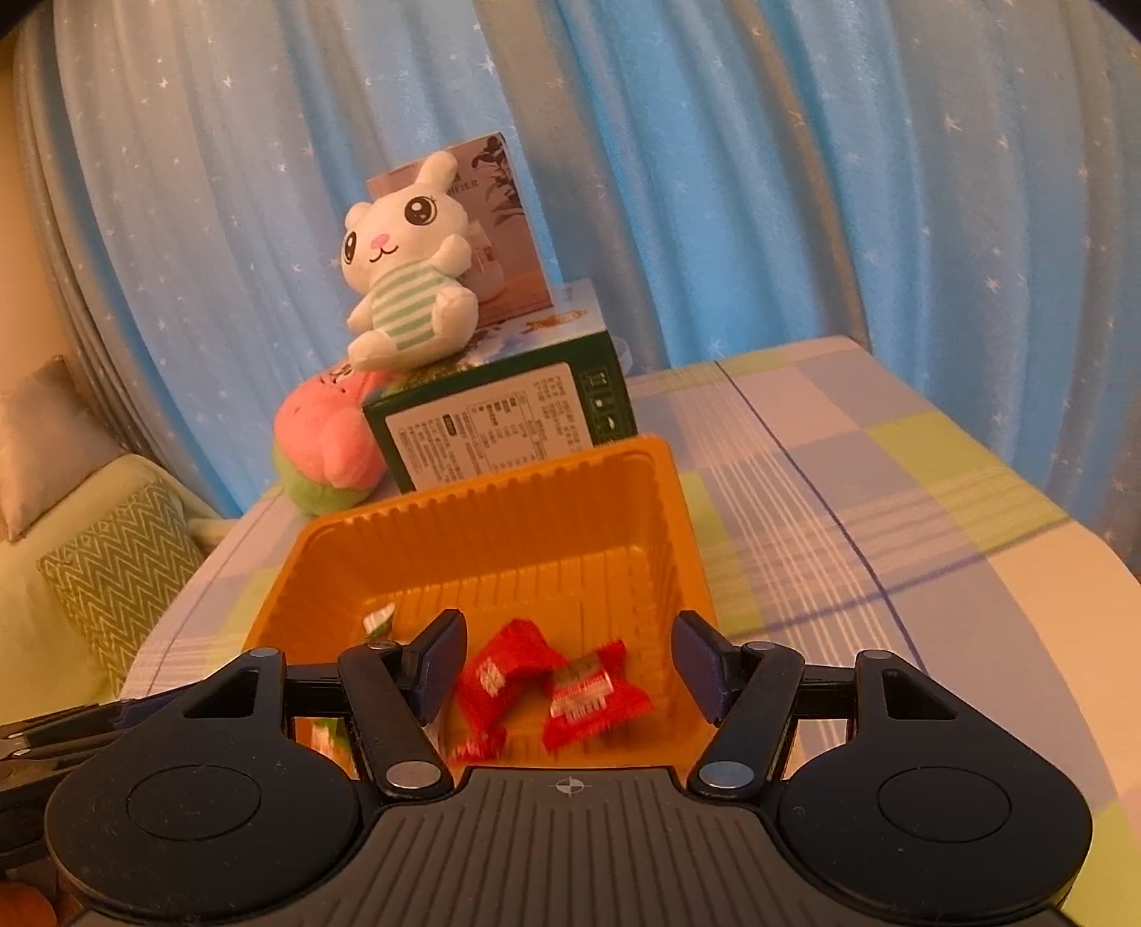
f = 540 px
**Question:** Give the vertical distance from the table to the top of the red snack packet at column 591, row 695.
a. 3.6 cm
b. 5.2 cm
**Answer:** a.

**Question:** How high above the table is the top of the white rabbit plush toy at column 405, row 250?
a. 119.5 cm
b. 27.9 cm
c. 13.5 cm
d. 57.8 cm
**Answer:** b.

